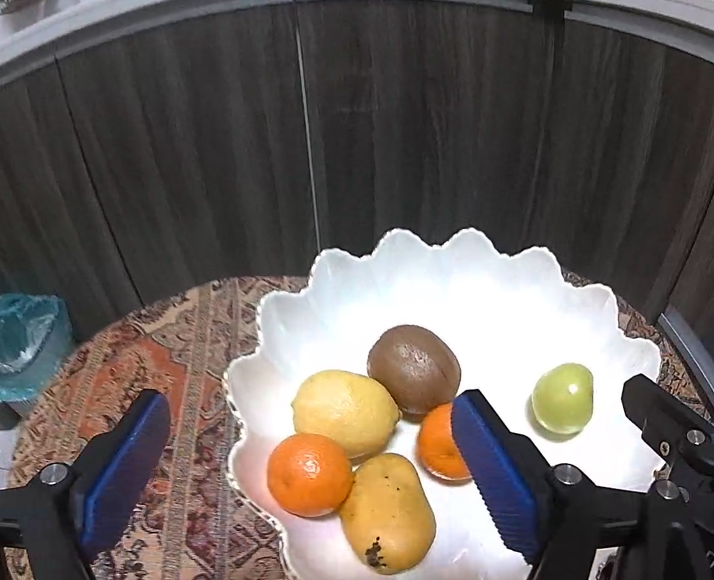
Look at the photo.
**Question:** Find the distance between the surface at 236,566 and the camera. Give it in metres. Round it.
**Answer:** 0.19m

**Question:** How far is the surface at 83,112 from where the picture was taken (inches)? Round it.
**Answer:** 20in

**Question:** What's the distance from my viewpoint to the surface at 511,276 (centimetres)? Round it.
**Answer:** 31cm

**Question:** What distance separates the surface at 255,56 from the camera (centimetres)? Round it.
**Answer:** 51cm

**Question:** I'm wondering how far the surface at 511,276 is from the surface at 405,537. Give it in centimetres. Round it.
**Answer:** 22cm

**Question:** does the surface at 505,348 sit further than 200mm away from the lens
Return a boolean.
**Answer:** true

